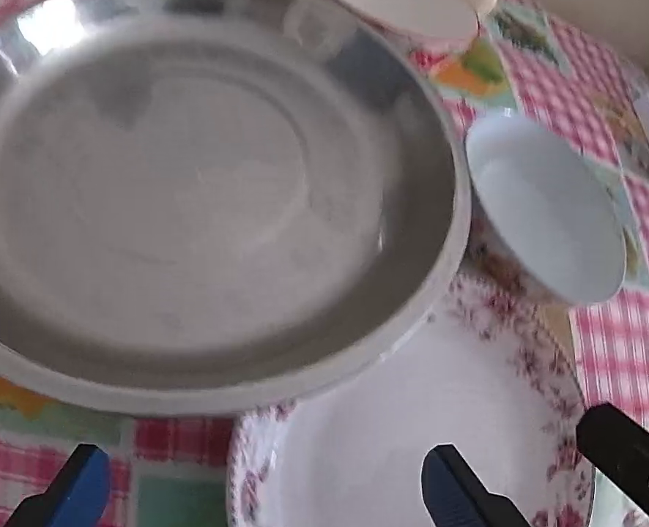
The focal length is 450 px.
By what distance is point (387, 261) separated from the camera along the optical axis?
0.584 ft

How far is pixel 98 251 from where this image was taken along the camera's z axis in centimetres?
15.7

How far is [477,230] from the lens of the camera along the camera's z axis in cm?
19.5

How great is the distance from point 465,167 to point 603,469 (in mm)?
130

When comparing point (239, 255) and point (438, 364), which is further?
point (438, 364)

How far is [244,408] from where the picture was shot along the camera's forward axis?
11.6 centimetres

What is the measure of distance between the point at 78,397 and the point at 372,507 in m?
0.127

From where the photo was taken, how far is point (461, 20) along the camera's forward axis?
0.263 m

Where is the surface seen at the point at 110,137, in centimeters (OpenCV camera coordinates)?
(-9.3, -5.9, 18.1)

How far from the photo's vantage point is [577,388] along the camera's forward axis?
0.196 meters

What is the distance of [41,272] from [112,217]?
36mm

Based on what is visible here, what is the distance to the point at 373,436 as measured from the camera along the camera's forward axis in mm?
181

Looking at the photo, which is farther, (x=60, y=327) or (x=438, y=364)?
(x=438, y=364)

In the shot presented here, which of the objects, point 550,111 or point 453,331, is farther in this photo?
point 550,111

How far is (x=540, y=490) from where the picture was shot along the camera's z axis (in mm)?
189

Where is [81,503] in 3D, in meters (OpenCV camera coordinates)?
(-0.051, 0.051, 0.076)

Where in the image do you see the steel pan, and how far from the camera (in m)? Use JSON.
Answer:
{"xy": [186, 178], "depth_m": 0.182}

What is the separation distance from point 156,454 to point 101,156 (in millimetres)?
129
